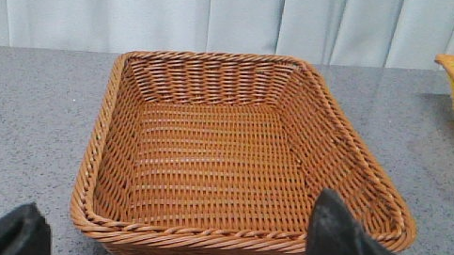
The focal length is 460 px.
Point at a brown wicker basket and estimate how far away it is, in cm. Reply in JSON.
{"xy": [213, 151], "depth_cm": 49.3}
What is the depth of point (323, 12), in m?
0.728
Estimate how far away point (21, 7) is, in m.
0.716
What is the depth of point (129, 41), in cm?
75.8
